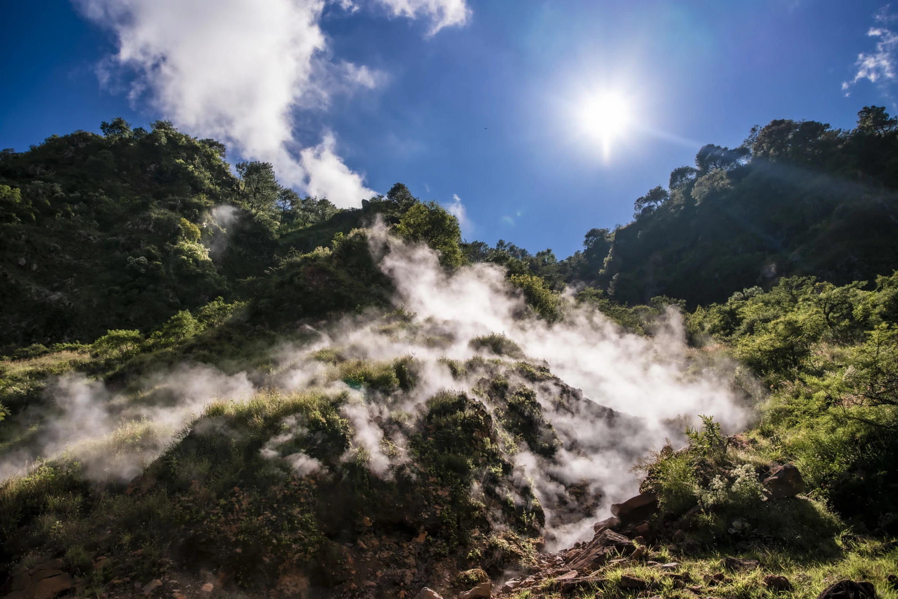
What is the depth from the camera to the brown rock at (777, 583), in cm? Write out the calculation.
Edges: (763, 581), (791, 584)
True span across the view ≈ 28.4 cm
Apparent span = √((791 - 763)² + (584 - 581)²) = 28 px
Focal length ≈ 360 px
Depth = focal length · true span / apparent span = 360 · 28.4 / 28 = 365.1 cm
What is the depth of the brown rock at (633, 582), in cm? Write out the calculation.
Edges: (620, 581), (646, 583)
True span across the view ≈ 29.8 cm
Apparent span = √((646 - 620)² + (583 - 581)²) = 26 px
Depth = focal length · true span / apparent span = 360 · 29.8 / 26 = 412.6 cm
